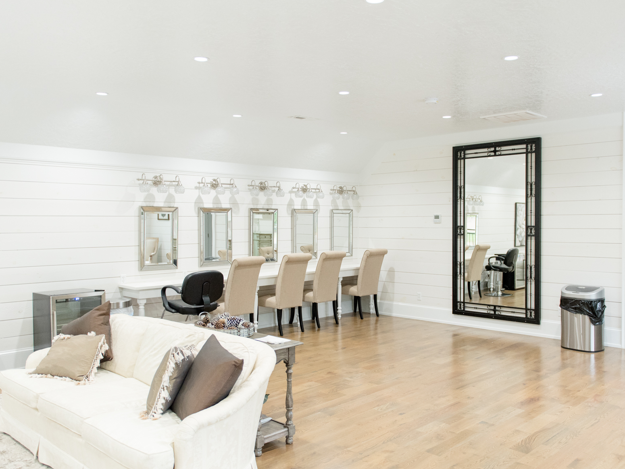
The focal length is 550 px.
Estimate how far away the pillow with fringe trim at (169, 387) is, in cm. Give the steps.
Opposite edges: (186, 345), (150, 419)
Actual size ~ 42.7 cm
Size in the image = sqrt((186 - 150)**2 + (419 - 345)**2) = 82 px
Depth = focal length * actual size / size in the image = 550 * 42.7 / 82 = 286.4 cm
